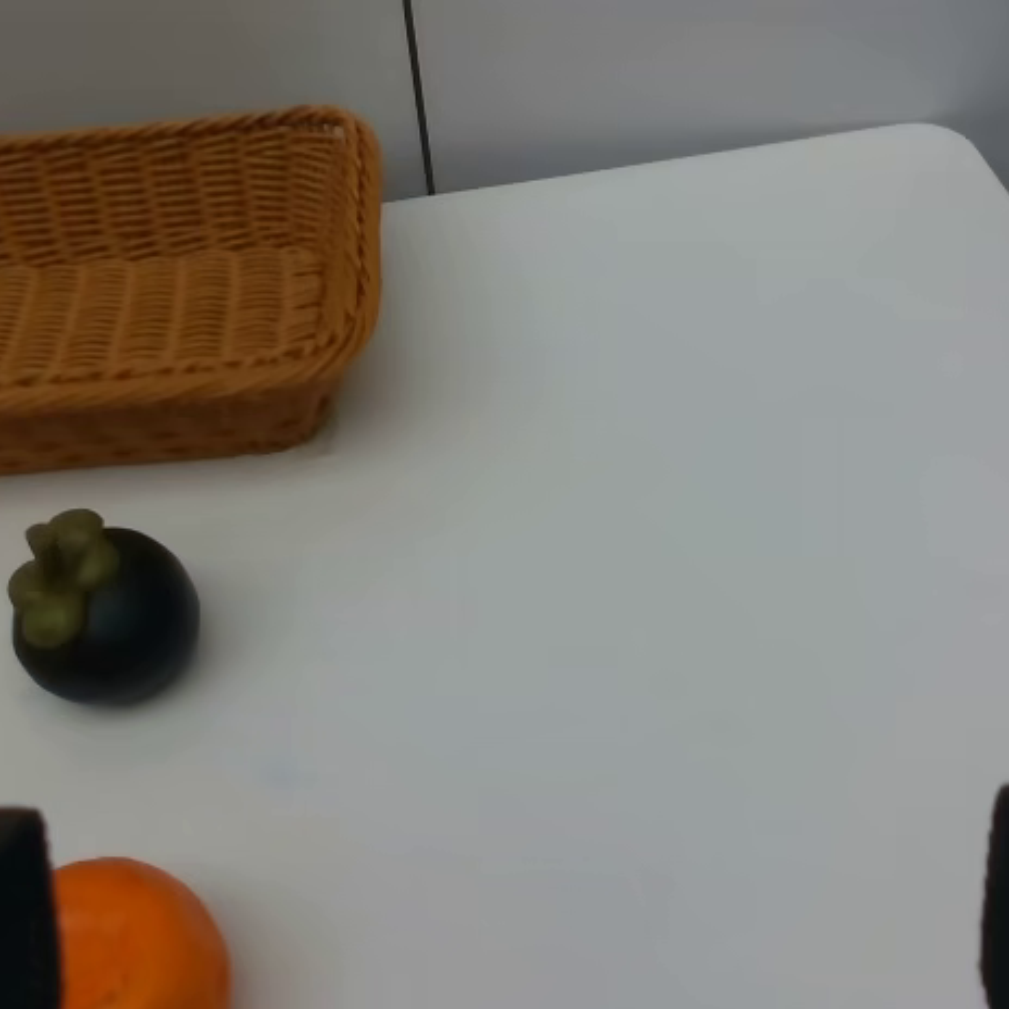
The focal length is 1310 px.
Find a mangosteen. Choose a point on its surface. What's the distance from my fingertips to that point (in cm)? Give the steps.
Where the fingertips would meet: at (524, 866), depth ≈ 12.0 cm
Mangosteen: at (101, 616), depth ≈ 44.2 cm
Ahead = object depth - fingertip depth = 44.2 - 12.0 = 32.2 cm
Right of the fingertips ≈ -13.0 cm
Down from the fingertips ≈ -0.2 cm
Straight-line distance = sqrt(ahead^2 + right^2 + down^2) = sqrt(32.2^2 + (-13.0)^2 + (-0.2)^2) = 34.7 cm
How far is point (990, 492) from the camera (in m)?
0.515
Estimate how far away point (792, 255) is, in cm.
63.3
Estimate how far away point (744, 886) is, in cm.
40.9
